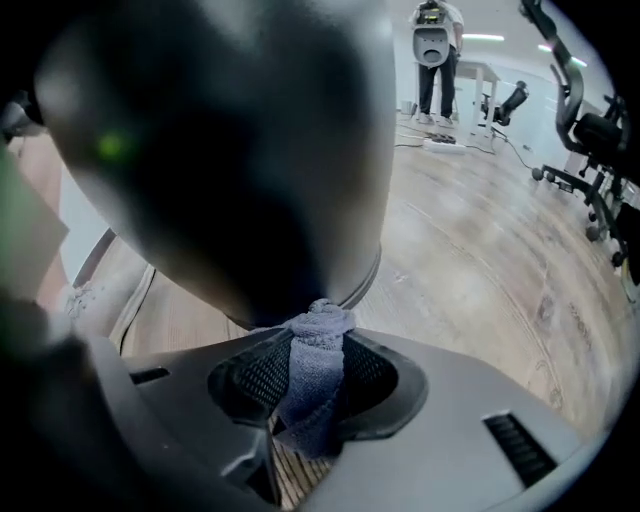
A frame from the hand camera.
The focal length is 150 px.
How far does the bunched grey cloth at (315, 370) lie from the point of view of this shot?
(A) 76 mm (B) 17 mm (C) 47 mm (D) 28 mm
A
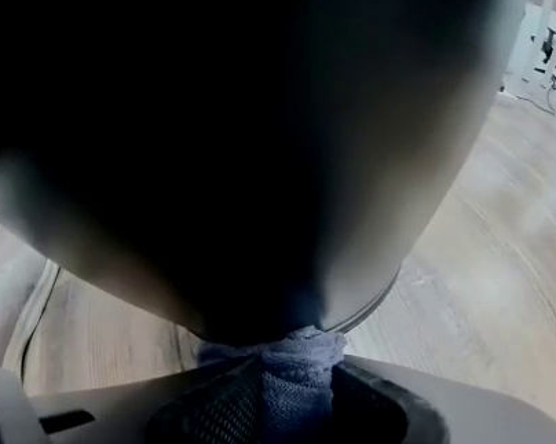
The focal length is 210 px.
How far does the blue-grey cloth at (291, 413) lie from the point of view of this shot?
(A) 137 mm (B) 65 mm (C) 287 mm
B
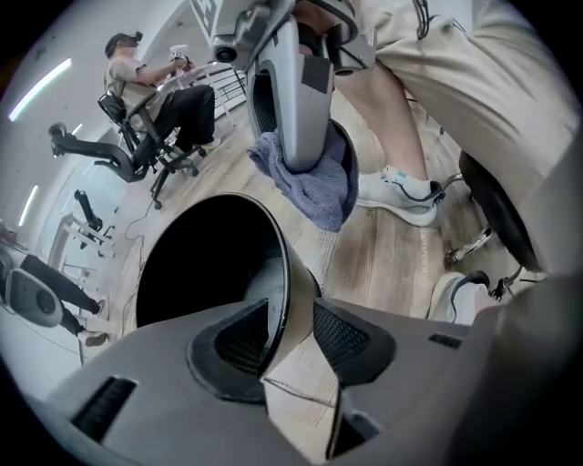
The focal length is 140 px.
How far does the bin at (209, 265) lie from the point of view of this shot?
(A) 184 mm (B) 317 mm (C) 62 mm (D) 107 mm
A
